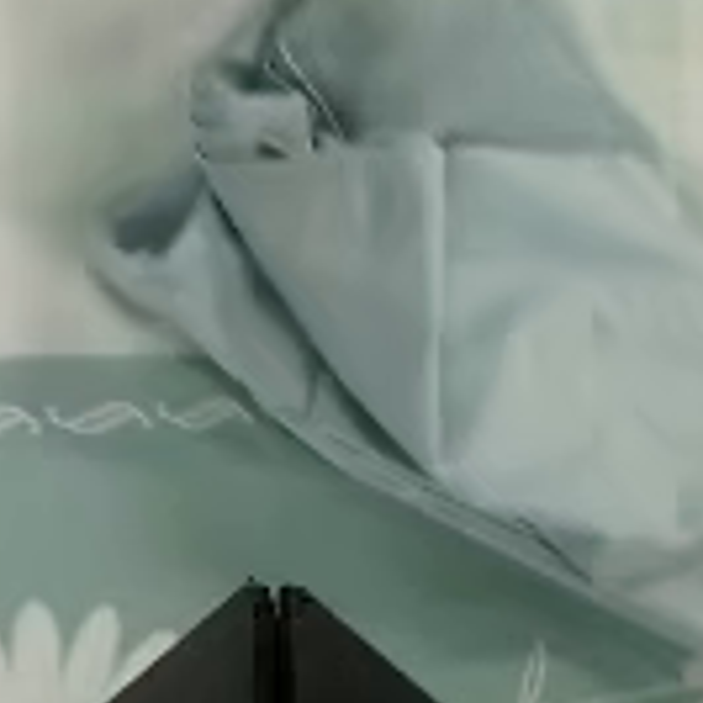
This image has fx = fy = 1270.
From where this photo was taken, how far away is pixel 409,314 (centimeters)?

~39.3 cm

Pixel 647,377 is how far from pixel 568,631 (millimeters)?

~101 mm

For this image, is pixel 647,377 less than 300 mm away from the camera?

no

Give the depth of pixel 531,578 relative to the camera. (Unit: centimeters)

~44.9 cm

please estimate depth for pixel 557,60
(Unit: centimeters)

~48.4 cm

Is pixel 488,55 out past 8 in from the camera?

yes

